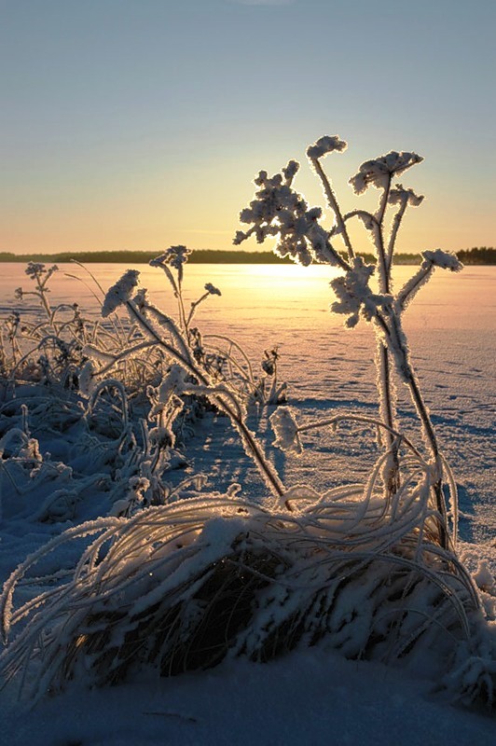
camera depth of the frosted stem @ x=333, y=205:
53.2in.
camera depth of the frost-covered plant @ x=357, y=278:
46.7in.
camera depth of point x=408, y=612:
49.9in.
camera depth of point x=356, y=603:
49.6in.
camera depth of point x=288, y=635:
48.6in.
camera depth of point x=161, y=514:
51.0in.
